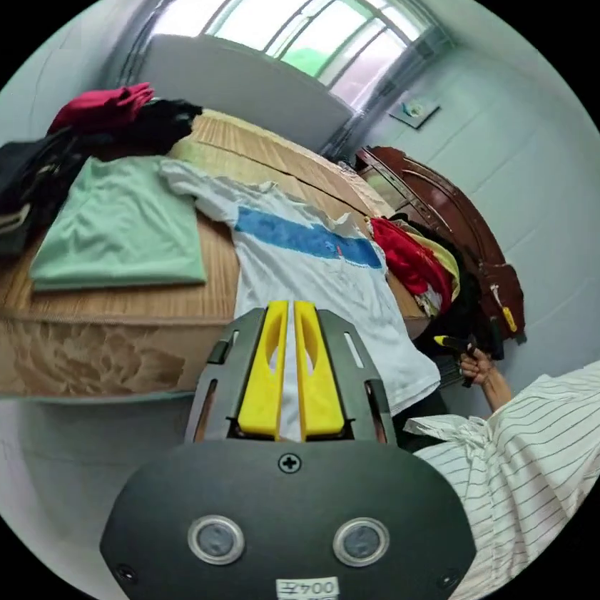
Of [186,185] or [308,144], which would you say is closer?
[186,185]

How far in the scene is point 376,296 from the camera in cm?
67.4

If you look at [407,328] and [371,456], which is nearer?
[371,456]

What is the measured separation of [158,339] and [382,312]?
2.072 feet

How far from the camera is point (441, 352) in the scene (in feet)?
3.803

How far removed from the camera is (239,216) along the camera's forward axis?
0.503 m

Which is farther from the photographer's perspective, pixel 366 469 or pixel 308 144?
pixel 308 144

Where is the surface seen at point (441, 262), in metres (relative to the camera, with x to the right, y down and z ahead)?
(0.824, -0.223, 0.992)

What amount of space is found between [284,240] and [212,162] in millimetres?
474

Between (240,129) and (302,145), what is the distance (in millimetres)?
1615

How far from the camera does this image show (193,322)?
0.304 metres

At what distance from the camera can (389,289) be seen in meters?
0.763

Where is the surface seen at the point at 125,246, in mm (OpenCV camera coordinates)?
(-328, -105, 285)

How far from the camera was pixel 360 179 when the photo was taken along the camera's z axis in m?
2.080

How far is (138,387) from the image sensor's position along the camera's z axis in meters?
0.289

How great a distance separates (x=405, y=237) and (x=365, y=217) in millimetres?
375

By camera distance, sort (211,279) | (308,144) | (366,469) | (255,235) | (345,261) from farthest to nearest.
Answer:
(308,144) → (345,261) → (255,235) → (211,279) → (366,469)

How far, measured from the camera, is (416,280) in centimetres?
96.9

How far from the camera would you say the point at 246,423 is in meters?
0.059

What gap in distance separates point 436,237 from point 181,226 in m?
1.447

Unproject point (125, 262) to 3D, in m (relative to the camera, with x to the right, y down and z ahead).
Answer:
(-0.311, -0.070, 0.274)

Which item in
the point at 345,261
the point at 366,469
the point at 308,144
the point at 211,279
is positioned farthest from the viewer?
the point at 308,144

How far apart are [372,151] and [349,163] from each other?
0.378 meters
